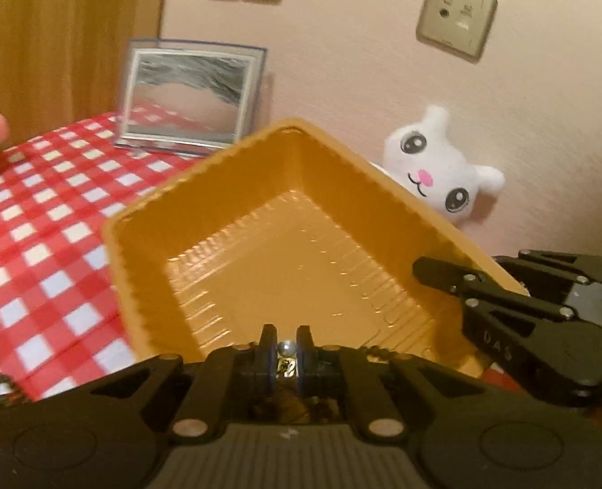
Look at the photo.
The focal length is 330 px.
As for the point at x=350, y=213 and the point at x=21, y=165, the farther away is the point at x=21, y=165.
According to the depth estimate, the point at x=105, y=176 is 0.40 m from the camera.
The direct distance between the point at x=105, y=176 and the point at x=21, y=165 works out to 0.18 m.
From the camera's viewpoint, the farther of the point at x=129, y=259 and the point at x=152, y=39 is the point at x=152, y=39.
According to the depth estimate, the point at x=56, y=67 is 0.42 m from the camera.
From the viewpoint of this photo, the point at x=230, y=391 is 0.08 m away.
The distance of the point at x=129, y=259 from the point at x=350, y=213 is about 0.19 m.
